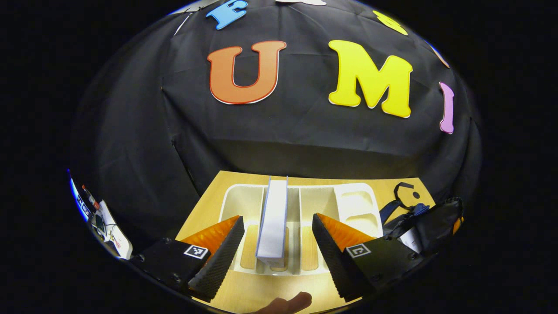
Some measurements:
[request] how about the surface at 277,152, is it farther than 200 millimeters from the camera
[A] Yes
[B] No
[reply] A
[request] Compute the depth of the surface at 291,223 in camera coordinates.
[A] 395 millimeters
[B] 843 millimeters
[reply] A
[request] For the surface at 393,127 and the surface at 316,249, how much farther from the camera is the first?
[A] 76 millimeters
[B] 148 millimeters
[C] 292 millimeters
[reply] A
